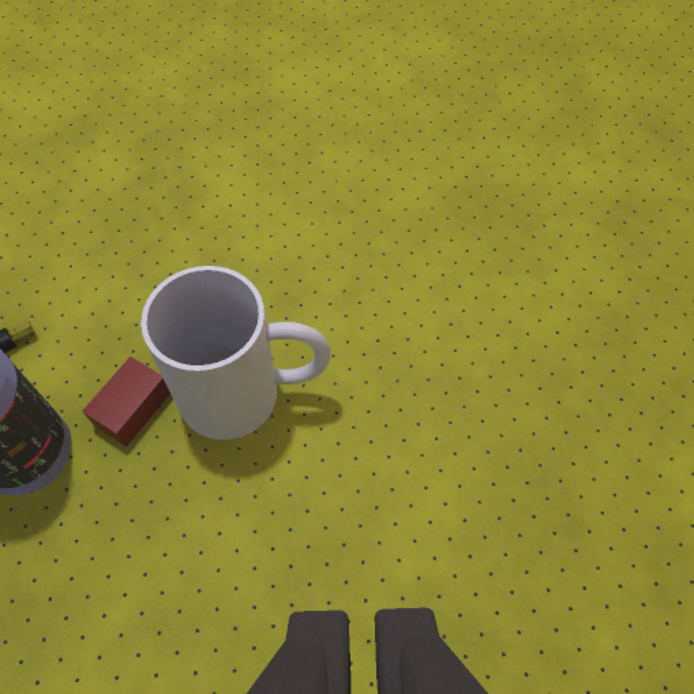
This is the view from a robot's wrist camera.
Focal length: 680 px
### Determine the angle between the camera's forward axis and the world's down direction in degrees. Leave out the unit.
28

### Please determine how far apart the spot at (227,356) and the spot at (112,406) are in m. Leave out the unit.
0.084

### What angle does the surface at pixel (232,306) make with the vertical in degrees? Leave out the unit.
0

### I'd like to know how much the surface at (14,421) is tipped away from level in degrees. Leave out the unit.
90

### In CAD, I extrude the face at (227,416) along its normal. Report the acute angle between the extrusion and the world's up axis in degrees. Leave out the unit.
90

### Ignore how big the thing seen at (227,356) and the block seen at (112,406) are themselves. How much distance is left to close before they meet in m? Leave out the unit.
0.004

